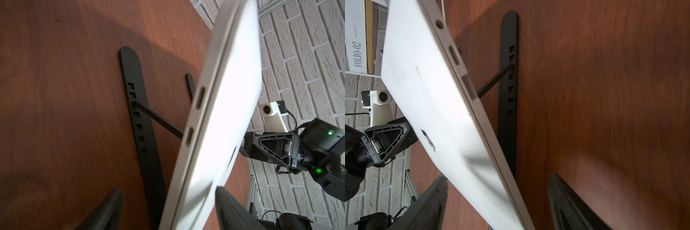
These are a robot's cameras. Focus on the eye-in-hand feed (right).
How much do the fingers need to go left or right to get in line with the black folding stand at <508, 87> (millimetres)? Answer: Approximately 11 mm right.
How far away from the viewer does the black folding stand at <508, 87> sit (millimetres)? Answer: Roughly 184 mm.
